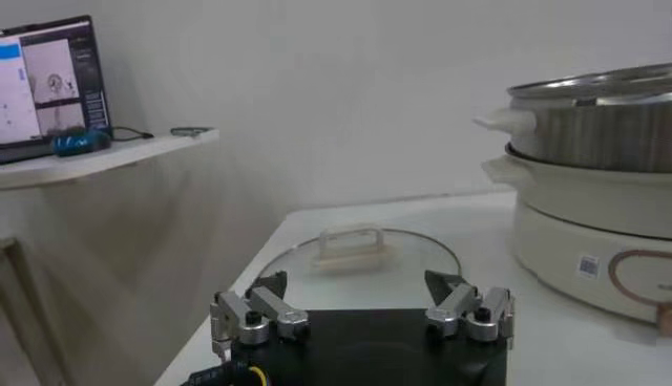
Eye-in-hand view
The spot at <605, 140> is 177 millimeters above the table.
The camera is 248 millimeters above the table.
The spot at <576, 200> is 117 millimeters above the table.
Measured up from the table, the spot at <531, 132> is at 179 millimeters.
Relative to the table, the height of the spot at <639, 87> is 218 millimeters.
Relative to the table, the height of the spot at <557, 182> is 132 millimeters.
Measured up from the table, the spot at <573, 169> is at 150 millimeters.
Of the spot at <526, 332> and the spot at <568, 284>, the spot at <526, 332> is lower.
